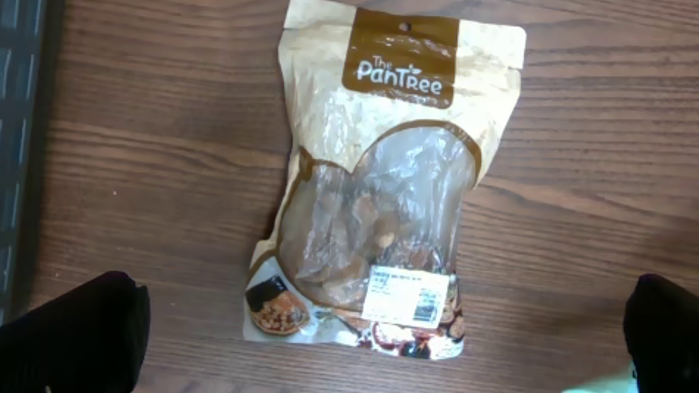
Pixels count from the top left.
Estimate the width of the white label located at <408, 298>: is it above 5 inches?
no

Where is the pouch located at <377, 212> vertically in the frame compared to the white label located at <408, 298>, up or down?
up

